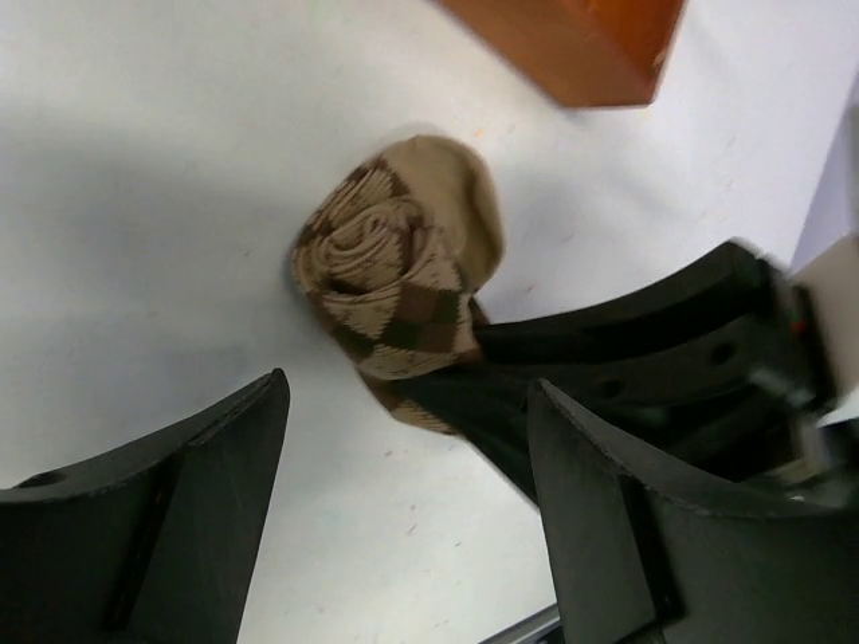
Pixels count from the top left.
1. Which way does the orange wooden divider tray at (595, 52) travel if it's shoved inward, toward the photo's middle, left or right?
left
2. In a list sorted by increasing x-coordinate, would an object exactly at the image centre come after or before the orange wooden divider tray at (595, 52)?
before
